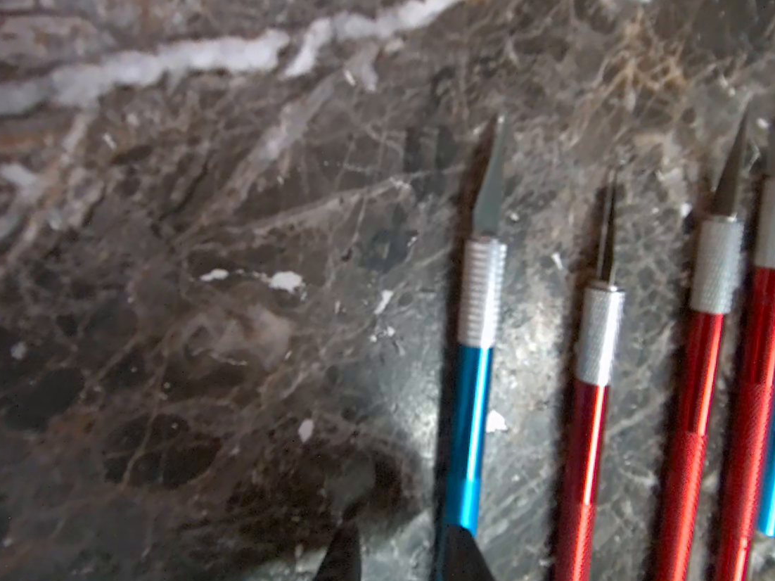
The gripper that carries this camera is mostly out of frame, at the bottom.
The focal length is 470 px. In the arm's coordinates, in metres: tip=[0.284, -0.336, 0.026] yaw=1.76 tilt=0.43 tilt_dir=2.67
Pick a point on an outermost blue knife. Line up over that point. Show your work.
Outermost blue knife: at (474, 387)
Where the gripper would land: (386, 520)
Offset right in the picture ≈ 0.019 m
Offset up in the picture ≈ 0.029 m
Picture right, in the arm's axes = (cos(yaw), sin(yaw)) = (cos(1.76), sin(1.76)) = (-0.188, 0.982)
Picture up, in the arm's axes = (-sin(yaw), cos(yaw)) = (-0.982, -0.188)
Move = offset right × picture right + offset up × picture up = 0.019 × (-0.188, 0.982) + 0.029 × (-0.982, -0.188) = (-0.032, 0.013) m
New position = tip + move = (0.284, -0.336) + (-0.032, 0.013) = (0.252, -0.323) m
Length of the move = √((-0.032)² + 0.013²) = 0.035 m
Lined up before the move (within 0.02 m)? 0.035 ≥ 0.02, so no
